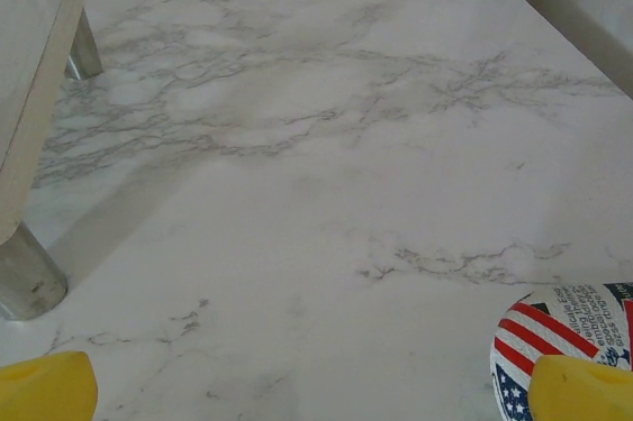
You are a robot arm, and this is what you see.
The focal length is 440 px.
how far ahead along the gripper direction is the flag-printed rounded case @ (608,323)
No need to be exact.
Approx. 0.04 m.
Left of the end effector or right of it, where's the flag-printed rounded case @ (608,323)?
From what I can see, right.
